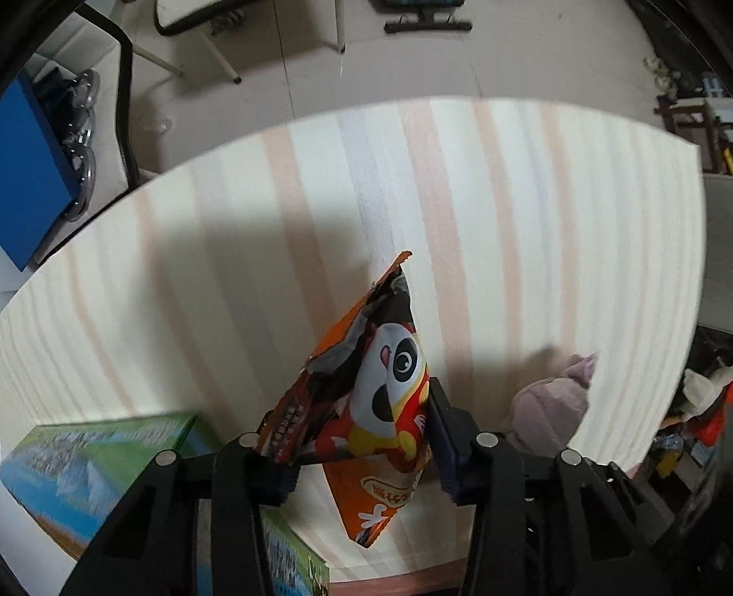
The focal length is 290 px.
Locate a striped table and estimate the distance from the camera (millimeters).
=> column 507, row 222, 121 mm
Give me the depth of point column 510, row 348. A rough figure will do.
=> 141 mm
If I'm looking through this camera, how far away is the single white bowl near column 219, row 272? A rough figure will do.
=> I don't see a single white bowl.
